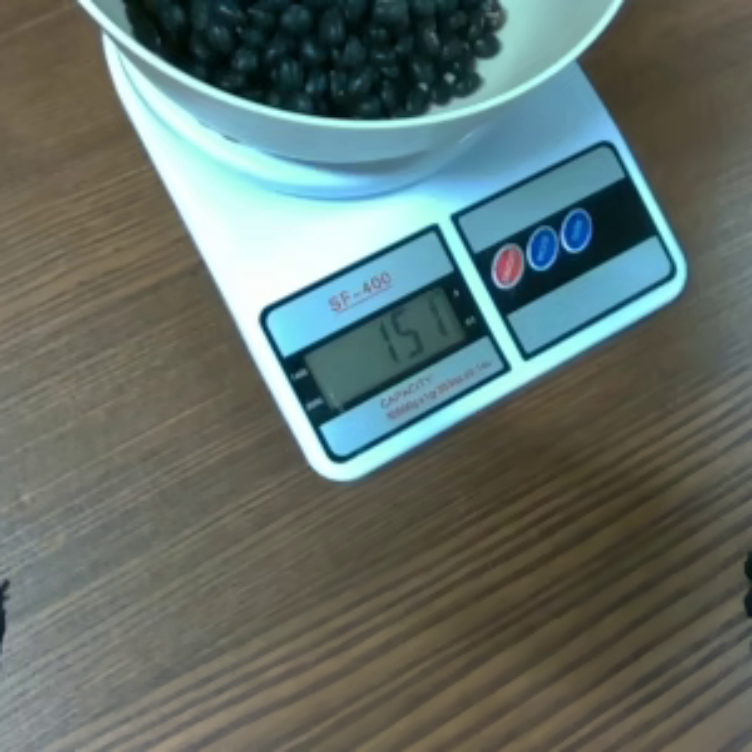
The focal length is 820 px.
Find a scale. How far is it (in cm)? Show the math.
Location: (427, 274)
Edges: (211, 270), (585, 78)
Size in the image = sqrt((585 - 211)^2 + (270 - 78)^2) = 420 px
True size: about 15.0 cm
Depth = focal length * true size / size in the image = 820 * 15.0 / 420 = 29.3 cm
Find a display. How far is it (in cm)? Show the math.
Location: (414, 329)
Edges: (319, 384), (453, 310)
Size in the image = sqrt((453 - 319)^2 + (384 - 310)^2) = 153 px
True size: about 5.1 cm
Depth = focal length * true size / size in the image = 820 * 5.1 / 153 = 27.3 cm
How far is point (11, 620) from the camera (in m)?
0.250
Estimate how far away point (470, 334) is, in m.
0.274
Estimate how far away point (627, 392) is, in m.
0.297
